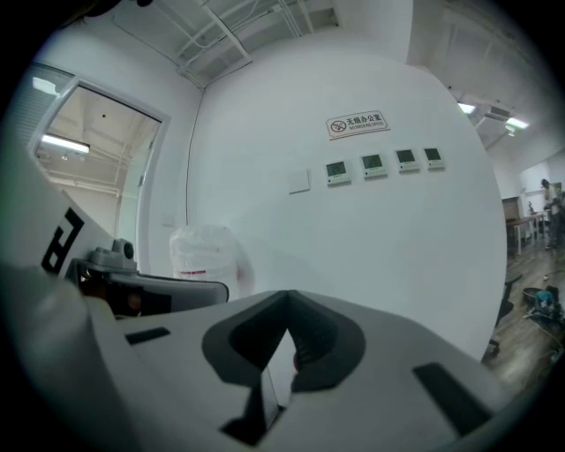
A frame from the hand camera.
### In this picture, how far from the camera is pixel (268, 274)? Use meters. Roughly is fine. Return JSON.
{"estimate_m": 0.54}

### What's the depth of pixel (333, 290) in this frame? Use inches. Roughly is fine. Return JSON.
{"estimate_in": 17}

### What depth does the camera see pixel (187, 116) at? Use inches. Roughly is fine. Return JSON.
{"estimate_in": 36}

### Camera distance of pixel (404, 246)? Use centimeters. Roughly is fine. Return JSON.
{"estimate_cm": 36}

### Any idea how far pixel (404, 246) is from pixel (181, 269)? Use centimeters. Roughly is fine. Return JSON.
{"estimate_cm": 77}

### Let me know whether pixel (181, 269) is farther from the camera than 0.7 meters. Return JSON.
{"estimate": false}

